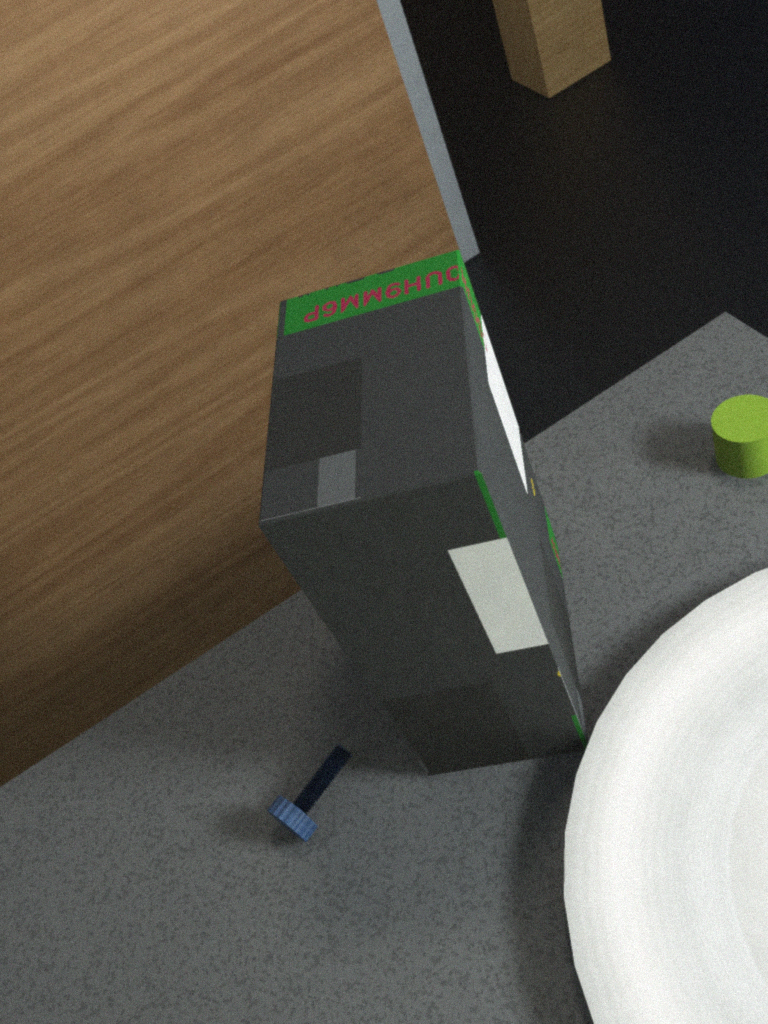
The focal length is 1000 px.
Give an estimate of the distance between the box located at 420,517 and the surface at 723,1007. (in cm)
17.3 centimetres
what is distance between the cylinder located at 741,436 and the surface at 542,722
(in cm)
14.9 centimetres
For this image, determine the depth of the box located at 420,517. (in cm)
26.7 centimetres
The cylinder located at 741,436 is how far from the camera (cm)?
40.7 centimetres
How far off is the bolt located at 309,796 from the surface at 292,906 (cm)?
4.0 centimetres
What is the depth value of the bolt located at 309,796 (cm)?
38.1 centimetres
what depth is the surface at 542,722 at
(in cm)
35.2 centimetres
